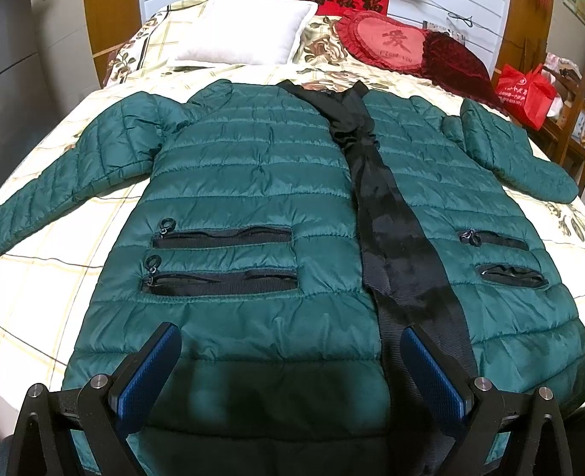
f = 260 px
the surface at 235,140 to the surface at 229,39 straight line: 63.0 centimeters
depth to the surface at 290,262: 17.5 centimeters
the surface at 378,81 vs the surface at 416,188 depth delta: 36.2 centimeters
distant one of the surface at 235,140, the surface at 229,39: The surface at 229,39
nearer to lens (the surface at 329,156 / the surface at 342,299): The surface at 342,299
